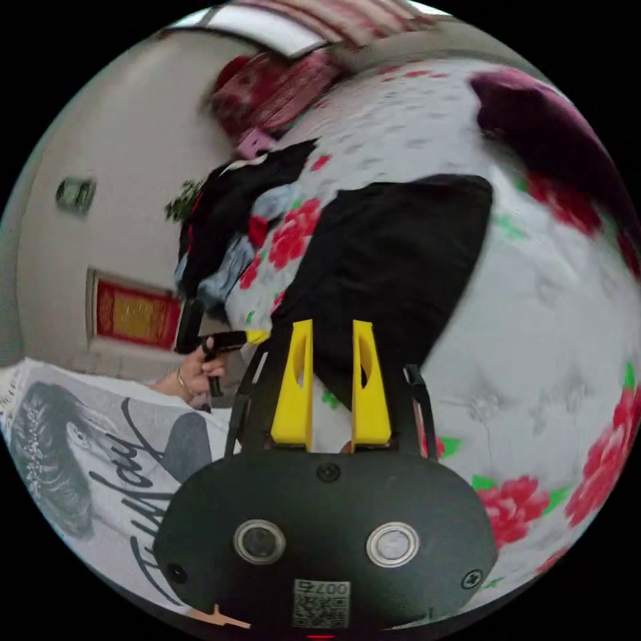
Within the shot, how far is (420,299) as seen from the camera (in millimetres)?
232

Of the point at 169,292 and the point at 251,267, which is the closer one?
the point at 251,267

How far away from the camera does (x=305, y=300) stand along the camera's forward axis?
1.258ft

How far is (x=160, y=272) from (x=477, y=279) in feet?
9.033

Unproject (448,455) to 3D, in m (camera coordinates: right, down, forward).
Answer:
(0.165, 0.162, 0.172)

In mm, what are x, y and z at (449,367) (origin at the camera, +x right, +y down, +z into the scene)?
(165, 51, 201)

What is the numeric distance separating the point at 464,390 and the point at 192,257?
1080mm

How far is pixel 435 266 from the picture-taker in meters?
0.228

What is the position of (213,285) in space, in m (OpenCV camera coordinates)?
(-0.490, -0.195, 0.783)

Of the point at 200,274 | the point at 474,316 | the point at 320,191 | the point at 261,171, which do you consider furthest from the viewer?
the point at 200,274

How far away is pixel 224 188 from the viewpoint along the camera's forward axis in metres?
0.582

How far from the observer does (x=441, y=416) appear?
7.63 inches

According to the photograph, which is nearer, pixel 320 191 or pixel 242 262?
pixel 320 191

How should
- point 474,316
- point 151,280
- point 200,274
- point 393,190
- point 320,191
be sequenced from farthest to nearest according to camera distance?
point 151,280
point 200,274
point 320,191
point 393,190
point 474,316

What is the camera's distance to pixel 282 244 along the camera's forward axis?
1.757 feet

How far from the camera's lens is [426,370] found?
220 millimetres

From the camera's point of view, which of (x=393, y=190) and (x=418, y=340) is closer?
(x=418, y=340)

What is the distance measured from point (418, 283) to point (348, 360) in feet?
0.509

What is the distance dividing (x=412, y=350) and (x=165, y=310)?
3225 millimetres

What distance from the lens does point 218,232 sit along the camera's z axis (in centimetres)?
65.4

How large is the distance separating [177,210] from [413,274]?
6.115ft

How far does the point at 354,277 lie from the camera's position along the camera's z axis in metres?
0.311

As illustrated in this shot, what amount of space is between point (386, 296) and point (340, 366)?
0.133 m
